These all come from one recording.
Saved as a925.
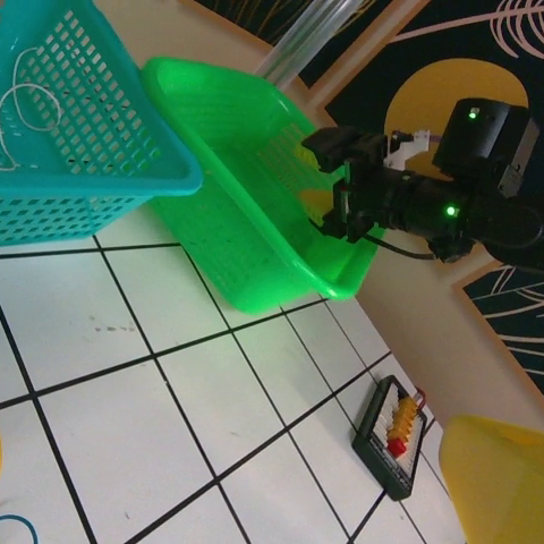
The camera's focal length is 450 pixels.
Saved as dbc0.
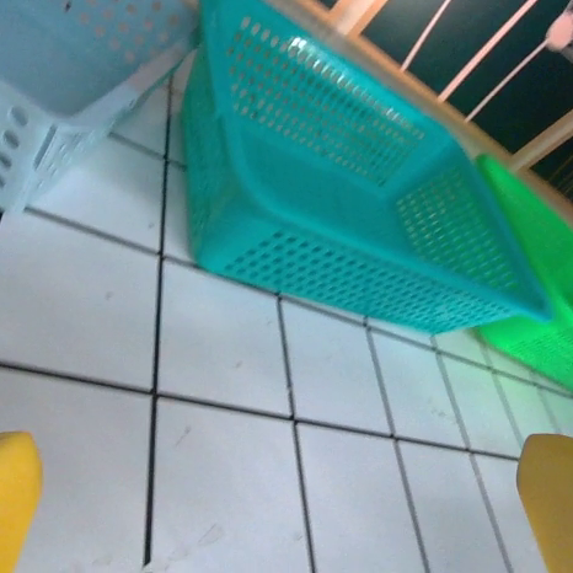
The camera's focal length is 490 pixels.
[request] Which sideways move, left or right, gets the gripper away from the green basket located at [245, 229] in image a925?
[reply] left
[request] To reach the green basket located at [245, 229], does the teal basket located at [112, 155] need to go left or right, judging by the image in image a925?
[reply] right
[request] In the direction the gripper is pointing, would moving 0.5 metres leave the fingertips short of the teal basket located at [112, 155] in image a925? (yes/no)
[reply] no
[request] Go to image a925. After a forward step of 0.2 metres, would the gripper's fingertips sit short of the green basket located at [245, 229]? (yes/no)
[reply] yes
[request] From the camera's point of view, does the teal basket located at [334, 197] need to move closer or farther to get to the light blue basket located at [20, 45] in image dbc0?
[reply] closer
